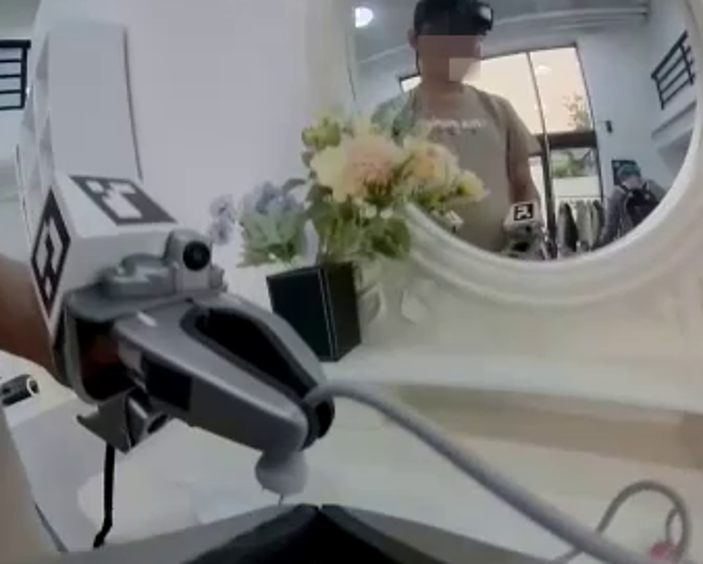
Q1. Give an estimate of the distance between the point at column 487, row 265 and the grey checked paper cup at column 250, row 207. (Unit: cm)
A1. I can't see the grey checked paper cup here.

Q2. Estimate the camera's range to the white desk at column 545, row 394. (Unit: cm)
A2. 27.4 centimetres

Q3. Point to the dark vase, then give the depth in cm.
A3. column 315, row 309, 39.3 centimetres

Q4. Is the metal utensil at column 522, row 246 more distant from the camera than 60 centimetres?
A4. I'd need a view that shows the metal utensil, and this one doesn't.

